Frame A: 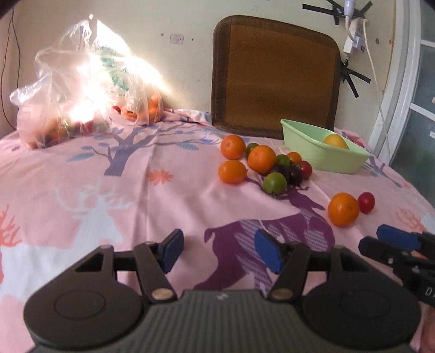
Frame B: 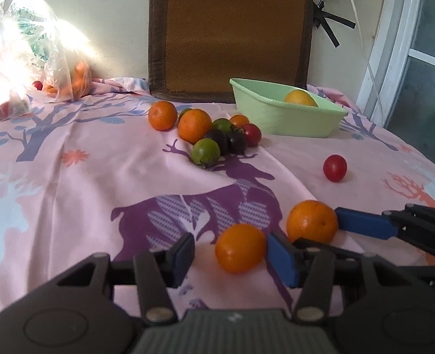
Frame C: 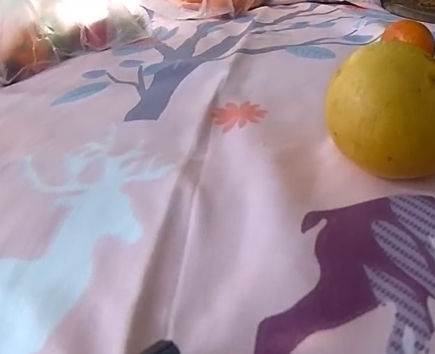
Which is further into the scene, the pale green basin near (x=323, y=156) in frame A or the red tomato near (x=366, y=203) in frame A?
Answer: Of the pale green basin near (x=323, y=156) in frame A and the red tomato near (x=366, y=203) in frame A, the more remote from the camera is the pale green basin.
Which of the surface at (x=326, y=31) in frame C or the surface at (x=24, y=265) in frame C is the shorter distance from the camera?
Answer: The nearer to the camera, of the surface at (x=326, y=31) in frame C and the surface at (x=24, y=265) in frame C, is the surface at (x=24, y=265) in frame C.
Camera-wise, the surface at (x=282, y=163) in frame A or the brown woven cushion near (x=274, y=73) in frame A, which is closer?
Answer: Between the surface at (x=282, y=163) in frame A and the brown woven cushion near (x=274, y=73) in frame A, the lens is nearest to the surface at (x=282, y=163) in frame A.
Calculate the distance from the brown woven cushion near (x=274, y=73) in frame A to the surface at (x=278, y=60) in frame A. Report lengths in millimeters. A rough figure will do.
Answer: The vector from the brown woven cushion near (x=274, y=73) in frame A to the surface at (x=278, y=60) in frame A has a length of 40 millimeters.
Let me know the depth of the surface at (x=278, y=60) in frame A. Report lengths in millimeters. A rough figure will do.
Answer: The distance from the camera to the surface at (x=278, y=60) in frame A is 442 millimeters.
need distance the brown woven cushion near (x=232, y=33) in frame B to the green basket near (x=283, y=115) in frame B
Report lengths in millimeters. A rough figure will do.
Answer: The vector from the brown woven cushion near (x=232, y=33) in frame B to the green basket near (x=283, y=115) in frame B has a length of 281 millimeters.
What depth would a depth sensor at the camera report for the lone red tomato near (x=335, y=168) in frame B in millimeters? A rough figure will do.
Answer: The lone red tomato near (x=335, y=168) in frame B is at a depth of 263 millimeters.
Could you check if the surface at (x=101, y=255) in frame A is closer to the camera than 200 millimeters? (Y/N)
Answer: Y
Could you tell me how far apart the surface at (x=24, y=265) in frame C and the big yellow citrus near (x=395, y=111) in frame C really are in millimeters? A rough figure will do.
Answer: Between the surface at (x=24, y=265) in frame C and the big yellow citrus near (x=395, y=111) in frame C, the distance is 173 millimeters.
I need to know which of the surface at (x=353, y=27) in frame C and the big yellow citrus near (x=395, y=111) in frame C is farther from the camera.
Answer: Of the surface at (x=353, y=27) in frame C and the big yellow citrus near (x=395, y=111) in frame C, the camera is farther from the surface at (x=353, y=27) in frame C.
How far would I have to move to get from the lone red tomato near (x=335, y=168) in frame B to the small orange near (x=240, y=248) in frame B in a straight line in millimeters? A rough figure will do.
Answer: In the real scene, the lone red tomato near (x=335, y=168) in frame B and the small orange near (x=240, y=248) in frame B are separated by 175 millimeters, point to point.
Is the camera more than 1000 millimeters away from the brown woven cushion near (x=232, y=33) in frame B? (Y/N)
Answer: N
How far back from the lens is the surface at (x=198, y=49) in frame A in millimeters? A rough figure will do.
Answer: From the lens, the surface at (x=198, y=49) in frame A is about 418 millimeters away.
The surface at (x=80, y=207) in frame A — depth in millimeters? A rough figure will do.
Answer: The surface at (x=80, y=207) in frame A appears at a camera distance of 166 millimeters.
